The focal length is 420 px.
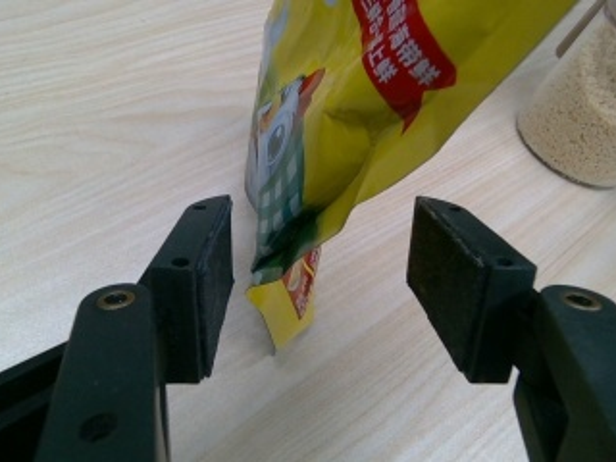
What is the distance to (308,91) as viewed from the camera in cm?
8.6

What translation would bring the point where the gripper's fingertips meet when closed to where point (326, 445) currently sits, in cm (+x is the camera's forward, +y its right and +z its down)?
(3.1, 0.0, 7.2)

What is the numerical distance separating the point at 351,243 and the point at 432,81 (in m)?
0.130

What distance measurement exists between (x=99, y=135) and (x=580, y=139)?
25.9 cm

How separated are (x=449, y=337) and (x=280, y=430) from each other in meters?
0.080

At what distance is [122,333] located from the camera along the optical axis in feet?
0.206

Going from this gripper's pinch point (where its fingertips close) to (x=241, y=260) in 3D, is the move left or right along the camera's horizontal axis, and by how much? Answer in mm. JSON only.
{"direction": "left", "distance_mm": 34}

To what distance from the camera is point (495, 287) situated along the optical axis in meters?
0.077

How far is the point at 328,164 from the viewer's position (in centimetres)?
8.7

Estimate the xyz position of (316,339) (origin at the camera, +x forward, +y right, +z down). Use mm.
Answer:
(164, 3, 43)

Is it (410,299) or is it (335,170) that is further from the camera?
(410,299)

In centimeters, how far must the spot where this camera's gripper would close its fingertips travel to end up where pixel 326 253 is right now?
7.6

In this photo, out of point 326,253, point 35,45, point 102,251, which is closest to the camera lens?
point 102,251

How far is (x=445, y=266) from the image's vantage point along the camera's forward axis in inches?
3.59

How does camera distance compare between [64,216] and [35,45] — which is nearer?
[64,216]

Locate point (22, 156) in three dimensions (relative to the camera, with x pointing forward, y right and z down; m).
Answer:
(0.179, -0.126, -0.033)

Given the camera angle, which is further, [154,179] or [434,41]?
[154,179]

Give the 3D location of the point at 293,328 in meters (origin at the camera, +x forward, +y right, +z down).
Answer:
(0.150, -0.005, 0.035)

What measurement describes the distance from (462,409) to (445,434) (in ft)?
0.042

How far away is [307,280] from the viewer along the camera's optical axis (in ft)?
0.486

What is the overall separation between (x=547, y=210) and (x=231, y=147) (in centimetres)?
17.9

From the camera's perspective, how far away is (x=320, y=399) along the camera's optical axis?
0.152m

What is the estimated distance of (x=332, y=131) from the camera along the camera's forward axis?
8.4 cm

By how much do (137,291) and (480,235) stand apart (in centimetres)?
6.8

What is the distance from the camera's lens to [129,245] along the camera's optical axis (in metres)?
0.168

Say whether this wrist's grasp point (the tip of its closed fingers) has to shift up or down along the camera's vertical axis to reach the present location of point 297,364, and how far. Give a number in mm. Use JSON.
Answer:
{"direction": "down", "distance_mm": 48}

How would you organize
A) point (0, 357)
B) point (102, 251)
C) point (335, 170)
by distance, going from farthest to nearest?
1. point (102, 251)
2. point (0, 357)
3. point (335, 170)
